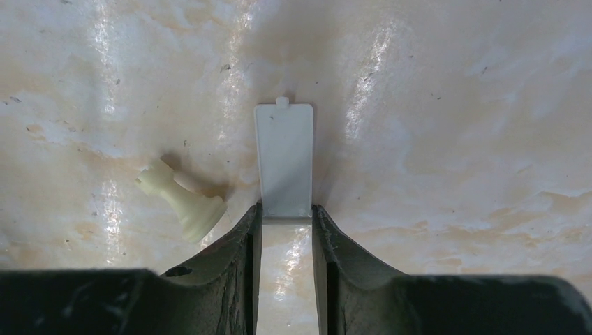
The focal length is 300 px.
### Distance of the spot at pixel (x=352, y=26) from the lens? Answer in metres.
0.106 m

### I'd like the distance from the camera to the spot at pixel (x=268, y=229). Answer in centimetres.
15.8 cm

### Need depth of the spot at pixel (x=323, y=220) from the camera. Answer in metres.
0.120 m

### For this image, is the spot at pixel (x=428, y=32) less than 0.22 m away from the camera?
Yes

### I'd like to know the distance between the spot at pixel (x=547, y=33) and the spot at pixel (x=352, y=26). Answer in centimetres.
6.9 cm

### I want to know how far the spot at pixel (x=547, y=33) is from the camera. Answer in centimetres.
10.6 cm

